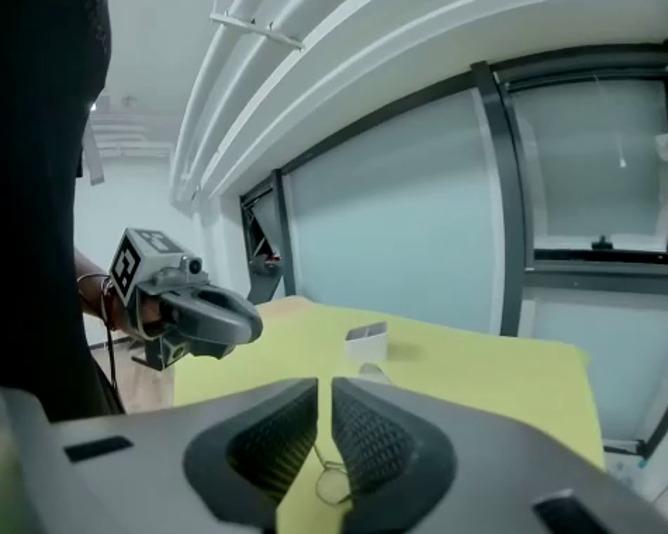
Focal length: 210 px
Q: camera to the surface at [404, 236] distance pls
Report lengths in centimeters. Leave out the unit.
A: 111.3
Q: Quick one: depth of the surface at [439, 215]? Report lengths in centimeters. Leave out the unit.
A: 95.6
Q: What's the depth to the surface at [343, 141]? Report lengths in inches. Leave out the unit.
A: 49.1
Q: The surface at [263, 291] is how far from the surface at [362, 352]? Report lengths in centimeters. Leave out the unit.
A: 121.9
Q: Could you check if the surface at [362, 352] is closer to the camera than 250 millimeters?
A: no
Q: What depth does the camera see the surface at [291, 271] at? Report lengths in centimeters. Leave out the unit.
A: 189.0
